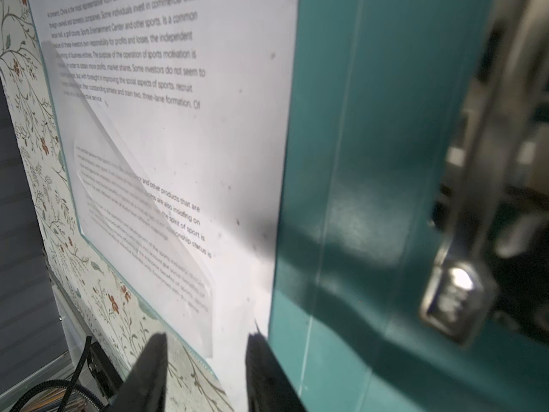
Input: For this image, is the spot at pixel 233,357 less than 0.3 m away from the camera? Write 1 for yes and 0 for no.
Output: 1
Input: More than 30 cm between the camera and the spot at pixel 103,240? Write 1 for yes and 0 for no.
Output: 0
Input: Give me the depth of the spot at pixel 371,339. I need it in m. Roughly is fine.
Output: 0.09 m
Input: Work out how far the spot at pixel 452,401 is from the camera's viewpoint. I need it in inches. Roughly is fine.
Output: 3 in
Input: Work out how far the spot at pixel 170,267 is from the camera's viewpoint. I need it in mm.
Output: 156 mm
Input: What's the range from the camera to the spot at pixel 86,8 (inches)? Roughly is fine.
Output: 5 in
